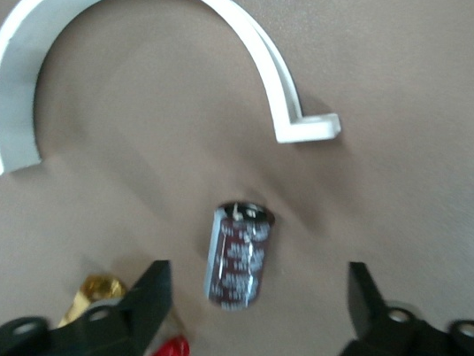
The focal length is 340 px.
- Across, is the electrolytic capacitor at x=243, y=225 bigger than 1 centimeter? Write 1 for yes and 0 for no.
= 1
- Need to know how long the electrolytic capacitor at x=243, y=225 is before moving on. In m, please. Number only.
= 0.053
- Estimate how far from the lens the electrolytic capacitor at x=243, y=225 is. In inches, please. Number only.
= 6.5
